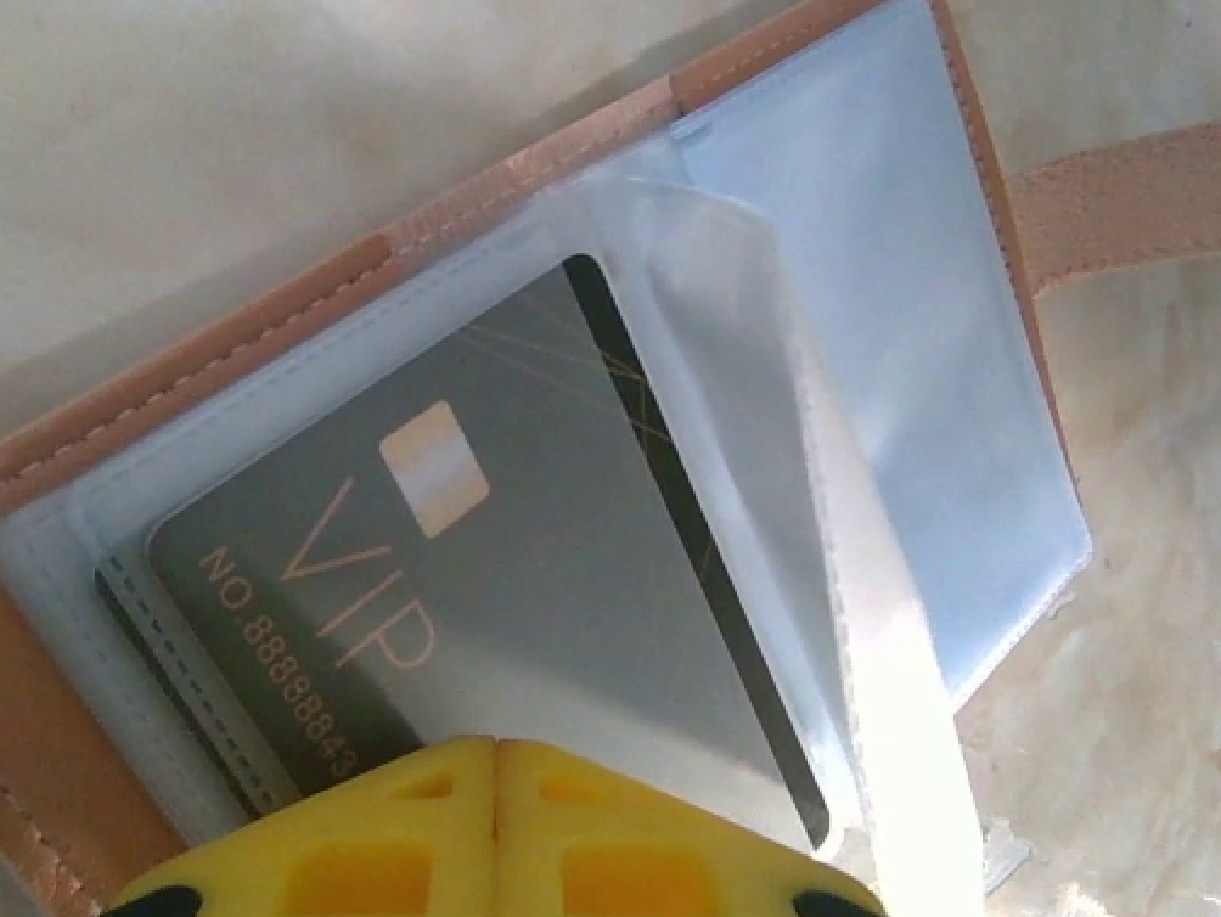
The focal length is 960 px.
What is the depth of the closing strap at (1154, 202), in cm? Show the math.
Actual size ≈ 2.0 cm
Edges: (1142, 139), (1165, 258)
Apparent size = √((1165 - 1142)² + (258 - 139)²) = 121 px
Depth = focal length · actual size / apparent size = 960 · 2.0 / 121 = 15.9 cm
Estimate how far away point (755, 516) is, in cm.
11.6
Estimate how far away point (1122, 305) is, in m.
0.18
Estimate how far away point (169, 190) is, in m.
0.09
